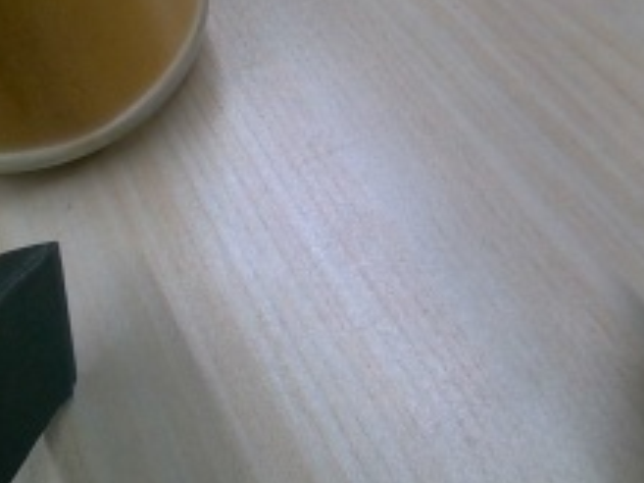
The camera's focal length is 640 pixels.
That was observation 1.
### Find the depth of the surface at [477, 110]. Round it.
I'd say 16 centimeters.

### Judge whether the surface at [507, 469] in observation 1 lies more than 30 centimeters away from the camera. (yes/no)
no

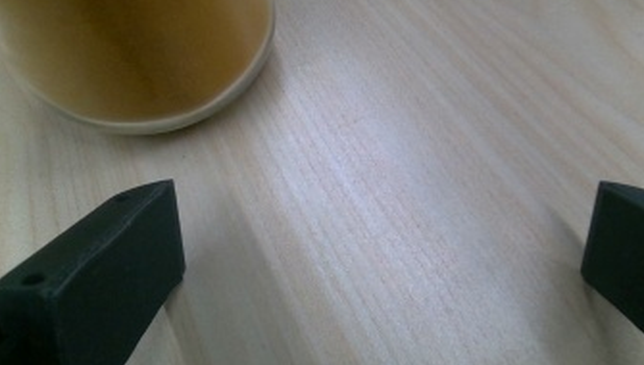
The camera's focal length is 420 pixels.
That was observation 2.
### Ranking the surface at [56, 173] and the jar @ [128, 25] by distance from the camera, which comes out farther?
The surface at [56, 173] is more distant.

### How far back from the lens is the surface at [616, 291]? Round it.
It's about 8 centimeters away.

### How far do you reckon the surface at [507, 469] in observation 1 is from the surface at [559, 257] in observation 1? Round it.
5 centimeters

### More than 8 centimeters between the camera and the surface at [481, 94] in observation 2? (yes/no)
yes

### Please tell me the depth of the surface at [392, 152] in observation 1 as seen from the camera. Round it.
About 15 centimeters.

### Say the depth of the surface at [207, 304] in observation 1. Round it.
13 centimeters or so.

